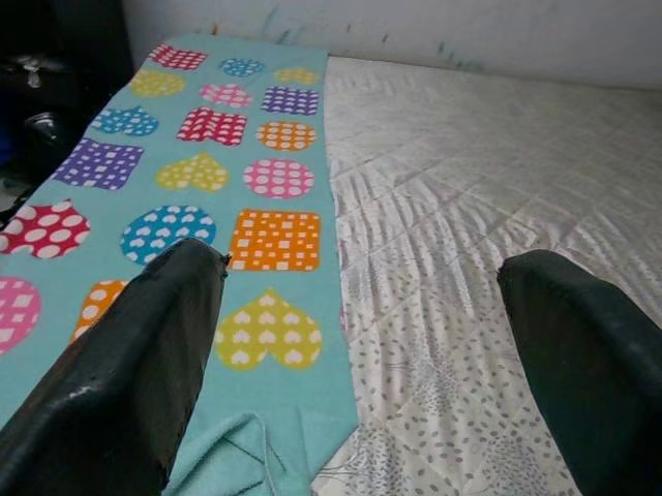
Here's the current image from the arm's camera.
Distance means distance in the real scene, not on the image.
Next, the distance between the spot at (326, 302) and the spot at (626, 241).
Somewhere around 56.4 centimetres.

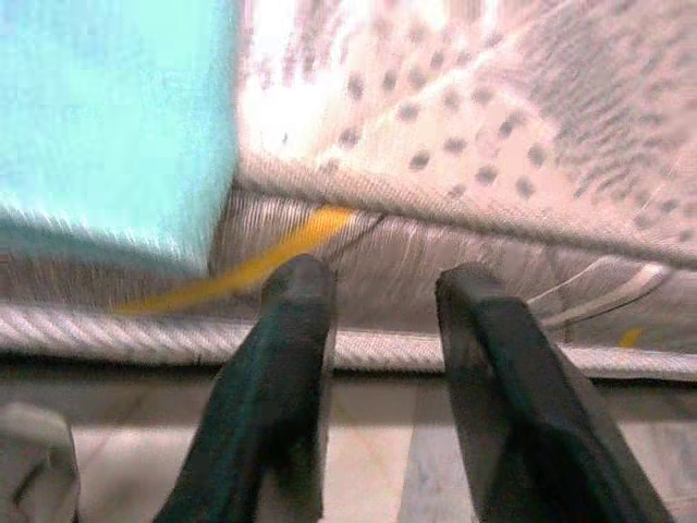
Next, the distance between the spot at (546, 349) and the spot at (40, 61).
Somewhere around 11.5 centimetres.

